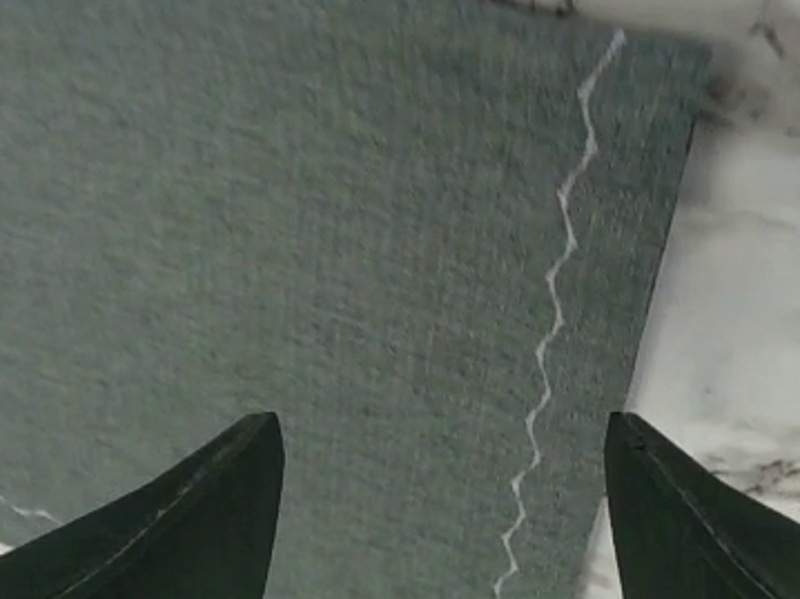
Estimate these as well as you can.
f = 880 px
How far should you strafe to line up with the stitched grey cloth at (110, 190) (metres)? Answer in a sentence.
The horizontal offset in the image from the tool tip to the stitched grey cloth at (110, 190) is 0.097 metres to the left.

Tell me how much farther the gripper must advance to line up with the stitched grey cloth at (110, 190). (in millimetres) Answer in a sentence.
In the pointing direction, the distance still to close between the jaws and the stitched grey cloth at (110, 190) is 107 millimetres.

